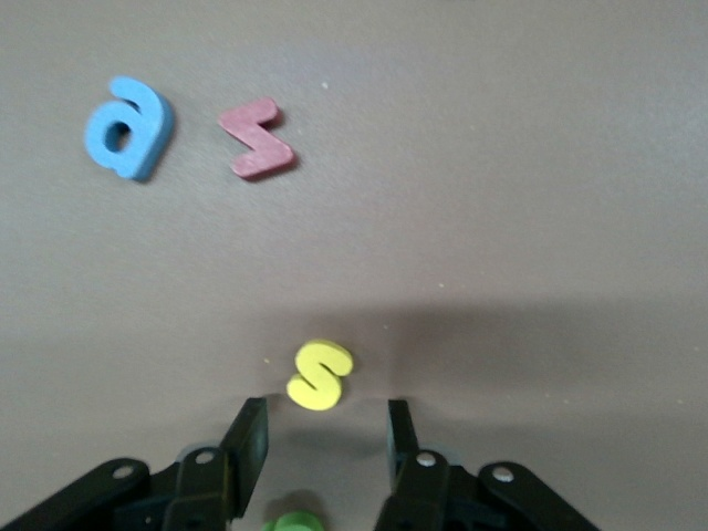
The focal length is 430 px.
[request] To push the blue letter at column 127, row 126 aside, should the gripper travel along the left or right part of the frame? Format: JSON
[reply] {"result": "left"}
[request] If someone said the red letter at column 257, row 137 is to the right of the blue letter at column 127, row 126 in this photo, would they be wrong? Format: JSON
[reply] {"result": "no"}
